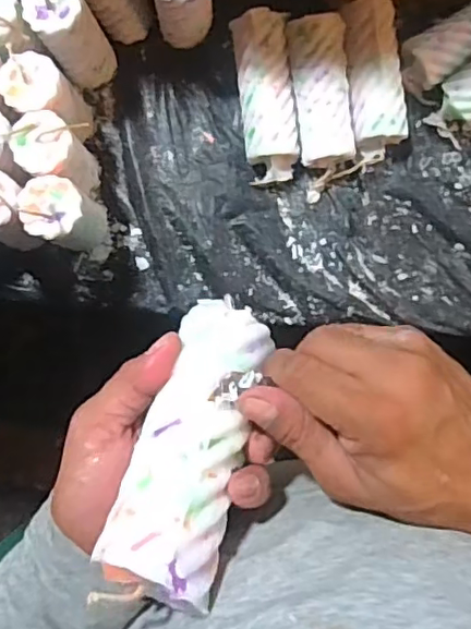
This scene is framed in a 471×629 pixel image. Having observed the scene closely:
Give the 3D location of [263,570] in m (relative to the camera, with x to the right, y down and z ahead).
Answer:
(0.012, 0.112, 0.292)

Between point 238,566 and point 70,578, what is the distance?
0.274 ft

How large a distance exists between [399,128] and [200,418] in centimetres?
39.6

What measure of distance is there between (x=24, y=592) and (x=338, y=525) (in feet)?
0.509

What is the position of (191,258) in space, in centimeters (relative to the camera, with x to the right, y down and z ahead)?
(-4.5, -5.8, 62.0)

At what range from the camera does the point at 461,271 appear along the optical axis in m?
0.623

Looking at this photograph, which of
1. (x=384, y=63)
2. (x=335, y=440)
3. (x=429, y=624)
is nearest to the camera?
(x=429, y=624)

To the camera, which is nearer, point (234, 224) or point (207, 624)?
point (207, 624)

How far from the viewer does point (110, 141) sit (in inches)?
24.55

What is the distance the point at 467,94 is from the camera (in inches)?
22.49

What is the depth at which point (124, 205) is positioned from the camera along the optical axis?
0.619 m

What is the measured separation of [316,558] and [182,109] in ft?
1.538

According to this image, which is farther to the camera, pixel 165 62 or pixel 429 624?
pixel 165 62

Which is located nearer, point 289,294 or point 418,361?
point 418,361

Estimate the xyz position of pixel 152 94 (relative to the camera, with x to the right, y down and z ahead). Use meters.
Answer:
(-0.087, -0.231, 0.620)

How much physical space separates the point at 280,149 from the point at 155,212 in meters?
0.141

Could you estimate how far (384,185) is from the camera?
61.6cm

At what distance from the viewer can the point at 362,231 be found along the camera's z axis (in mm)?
616

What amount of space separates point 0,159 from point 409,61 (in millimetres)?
397

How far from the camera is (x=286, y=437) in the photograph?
12.16 inches

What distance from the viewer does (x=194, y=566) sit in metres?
0.277

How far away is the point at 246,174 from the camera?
62.0cm

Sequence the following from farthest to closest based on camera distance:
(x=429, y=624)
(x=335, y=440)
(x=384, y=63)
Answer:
(x=384, y=63), (x=335, y=440), (x=429, y=624)
